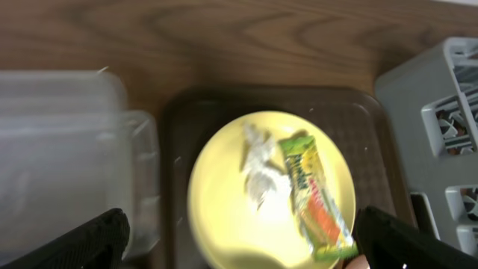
- Tool tip moves 0.2 m along its heading. Still short of the plate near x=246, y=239 afterwards?
- Nope.
- Relative to the gripper's current aim, how far over and up or down is the plate?
- Right by 0.007 m, then down by 0.136 m.
